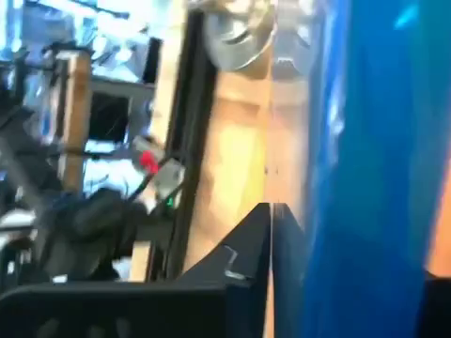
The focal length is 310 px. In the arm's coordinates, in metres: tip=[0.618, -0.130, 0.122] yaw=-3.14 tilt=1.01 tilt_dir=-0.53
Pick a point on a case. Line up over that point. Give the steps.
Case: pixel (386, 141)
Where the gripper would land: (438, 212)
Offset right in the image ≈ 0.058 m (measured parallel to the ground, though from here the point appears left of the landing spot)
Offset up in the image ≈ 0.018 m
Image right, in the arm's axes = (cos(yaw), sin(yaw)) = (cos(-3.14), sin(-3.14)) = (-1.000, -0.002)
Image up, in the arm's axes = (-sin(yaw), cos(yaw)) = (0.002, -1.000)
Move = offset right × image right + offset up × image up = 0.058 × (-1.000, -0.002) + 0.018 × (0.002, -1.000) = (-0.058, -0.018) m
Target = tip + move = (0.618, -0.130) + (-0.058, -0.018) = (0.560, -0.148) m
Distance to move = √((-0.058)² + (-0.018)²) = 0.061 m
Already lined up (within 0.02 m)? 0.061 ≥ 0.02, so no
